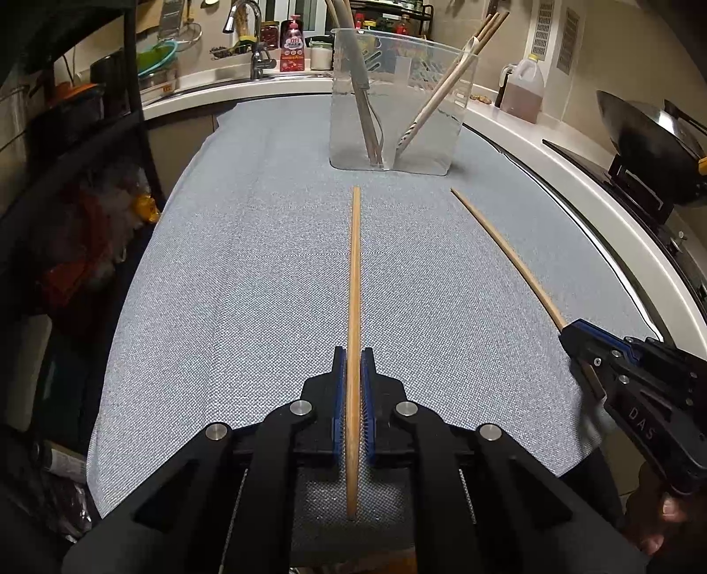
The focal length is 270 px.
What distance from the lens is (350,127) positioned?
241 millimetres

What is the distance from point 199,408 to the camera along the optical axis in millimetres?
102

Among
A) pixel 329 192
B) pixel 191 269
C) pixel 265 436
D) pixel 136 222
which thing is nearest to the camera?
pixel 265 436

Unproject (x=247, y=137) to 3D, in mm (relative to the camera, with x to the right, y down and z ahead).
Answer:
(-158, -222, 337)

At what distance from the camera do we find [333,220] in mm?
204

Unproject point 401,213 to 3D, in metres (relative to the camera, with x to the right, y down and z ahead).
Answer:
(0.040, -0.062, 0.221)

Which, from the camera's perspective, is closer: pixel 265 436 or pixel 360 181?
pixel 265 436

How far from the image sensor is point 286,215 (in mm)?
204

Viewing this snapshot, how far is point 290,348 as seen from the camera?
13.1 centimetres

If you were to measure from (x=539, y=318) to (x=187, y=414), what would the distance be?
0.721ft

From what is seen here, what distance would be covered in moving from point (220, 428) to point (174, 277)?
12.8 centimetres

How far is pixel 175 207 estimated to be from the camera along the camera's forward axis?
0.681 ft

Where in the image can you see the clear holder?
(398, 106)

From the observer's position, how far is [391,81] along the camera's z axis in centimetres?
20.4

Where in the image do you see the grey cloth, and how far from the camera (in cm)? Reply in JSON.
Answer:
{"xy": [248, 265], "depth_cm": 16.5}

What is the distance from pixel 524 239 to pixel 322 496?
0.26m

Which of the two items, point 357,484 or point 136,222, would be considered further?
point 136,222

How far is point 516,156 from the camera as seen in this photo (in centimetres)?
35.6
